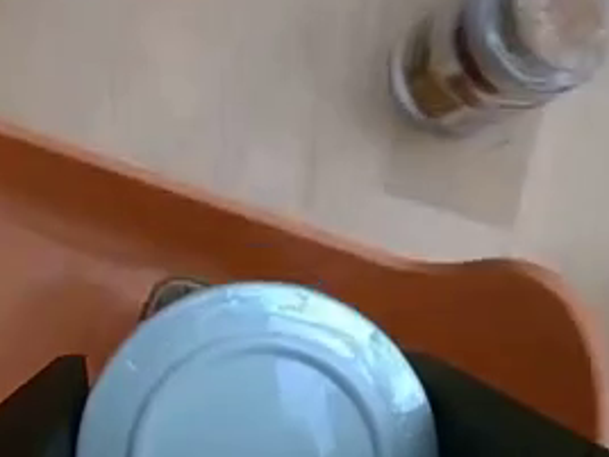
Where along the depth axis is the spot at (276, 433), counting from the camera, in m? 0.084 m.
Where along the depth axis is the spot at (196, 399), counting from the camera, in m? 0.082 m.
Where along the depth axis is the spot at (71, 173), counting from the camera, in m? 0.186 m.
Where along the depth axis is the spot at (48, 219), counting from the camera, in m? 0.206 m.
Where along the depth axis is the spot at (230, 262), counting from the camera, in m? 0.215 m.
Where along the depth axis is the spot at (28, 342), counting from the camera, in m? 0.200 m.
